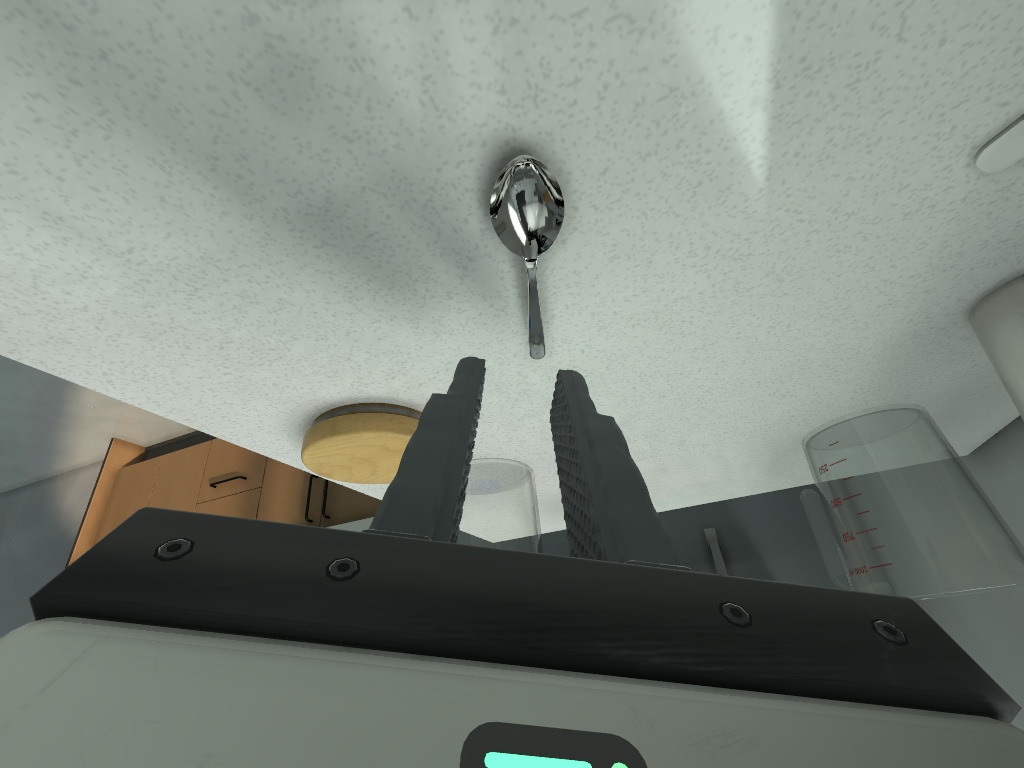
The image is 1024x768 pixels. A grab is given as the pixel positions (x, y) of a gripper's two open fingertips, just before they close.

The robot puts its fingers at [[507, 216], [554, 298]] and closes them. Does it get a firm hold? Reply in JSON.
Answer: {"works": false, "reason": "slips"}

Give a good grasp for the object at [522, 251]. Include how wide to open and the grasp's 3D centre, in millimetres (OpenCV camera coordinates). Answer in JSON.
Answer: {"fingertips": [[500, 270], [562, 256]], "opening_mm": 28, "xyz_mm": [9, -55, 214]}

